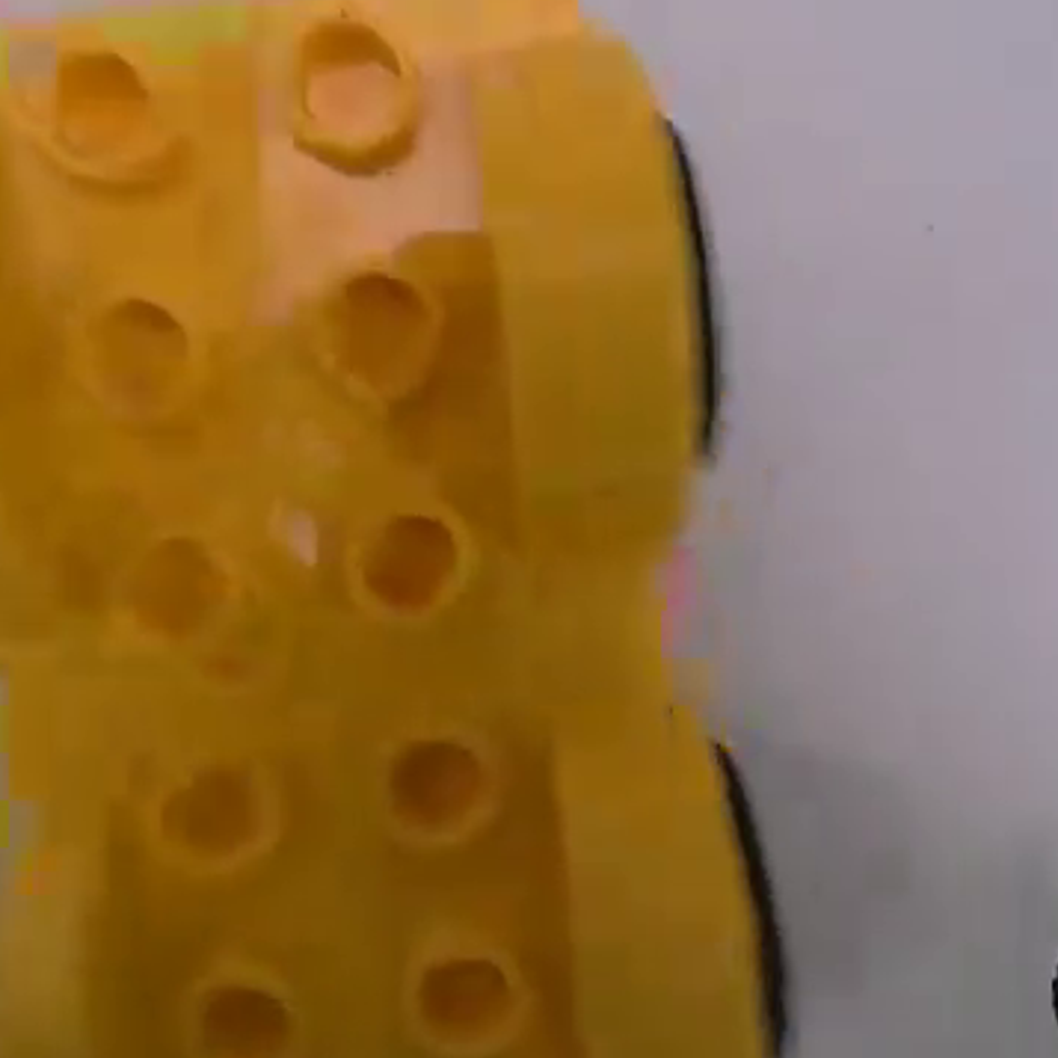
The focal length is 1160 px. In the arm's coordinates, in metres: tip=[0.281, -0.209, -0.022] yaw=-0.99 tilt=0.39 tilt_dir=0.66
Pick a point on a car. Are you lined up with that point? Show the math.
Car: pixel (309, 754)
Going straight down, the gripper lands at: (514, 946)
Error right in the image: about -0.013 m
Error up in the image: about 0.020 m
Image right, in the arm's axes = (cos(yaw), sin(yaw)) = (cos(-0.99), sin(-0.99)) = (0.549, -0.836)
Image up, in the arm's axes = (-sin(yaw), cos(yaw)) = (0.836, 0.549)
Move = error right * image right + error up * image up = -0.013 * (0.549, -0.836) + 0.020 * (0.836, 0.549) = (0.010, 0.022) m
Goal = tip + move = (0.281, -0.209) + (0.010, 0.022) = (0.291, -0.187) m
Length of the move = sqrt(0.010^2 + 0.022^2) = 0.024 m
Lined up (within 0.02 m)? 0.024 >= 0.02, so no
